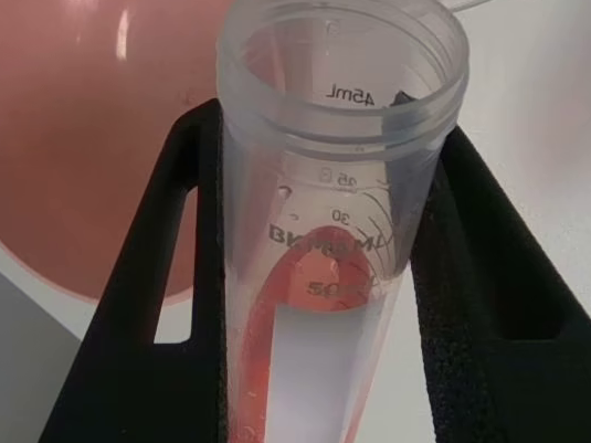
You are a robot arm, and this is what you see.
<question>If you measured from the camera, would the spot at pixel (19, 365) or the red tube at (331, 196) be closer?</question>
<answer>the red tube at (331, 196)</answer>
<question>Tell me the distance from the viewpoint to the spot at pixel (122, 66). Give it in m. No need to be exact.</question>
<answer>0.29 m</answer>
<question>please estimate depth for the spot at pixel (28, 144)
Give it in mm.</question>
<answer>281 mm</answer>
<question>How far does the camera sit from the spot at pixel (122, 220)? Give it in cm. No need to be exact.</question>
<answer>28 cm</answer>
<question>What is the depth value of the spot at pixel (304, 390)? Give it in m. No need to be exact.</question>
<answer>0.13 m</answer>
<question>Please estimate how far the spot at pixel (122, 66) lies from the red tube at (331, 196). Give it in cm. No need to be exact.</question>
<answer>21 cm</answer>
